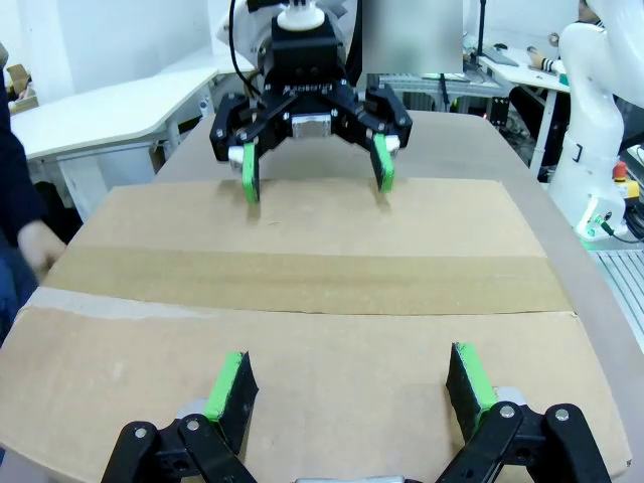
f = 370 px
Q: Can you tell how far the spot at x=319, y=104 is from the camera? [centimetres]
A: 27.2cm or so.
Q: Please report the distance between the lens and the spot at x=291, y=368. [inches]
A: The spot at x=291, y=368 sits about 5.8in away.
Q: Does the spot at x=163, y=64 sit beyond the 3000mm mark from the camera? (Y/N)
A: N
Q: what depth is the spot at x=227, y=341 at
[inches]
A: 6.3in from the camera.
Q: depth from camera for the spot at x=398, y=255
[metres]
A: 0.204m or so.
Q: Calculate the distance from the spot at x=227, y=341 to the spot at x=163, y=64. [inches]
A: Around 92.1in.
